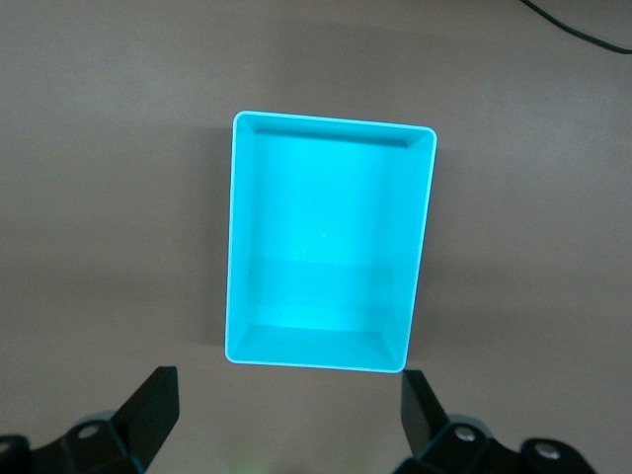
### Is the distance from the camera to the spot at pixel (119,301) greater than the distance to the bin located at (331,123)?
Yes

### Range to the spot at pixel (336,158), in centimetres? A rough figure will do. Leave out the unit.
55

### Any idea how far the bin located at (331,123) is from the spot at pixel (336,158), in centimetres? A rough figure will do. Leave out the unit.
12

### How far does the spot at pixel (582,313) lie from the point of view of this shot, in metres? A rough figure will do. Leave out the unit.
0.60

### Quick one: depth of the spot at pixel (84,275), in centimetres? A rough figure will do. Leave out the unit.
58

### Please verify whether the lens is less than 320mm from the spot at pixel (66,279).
No

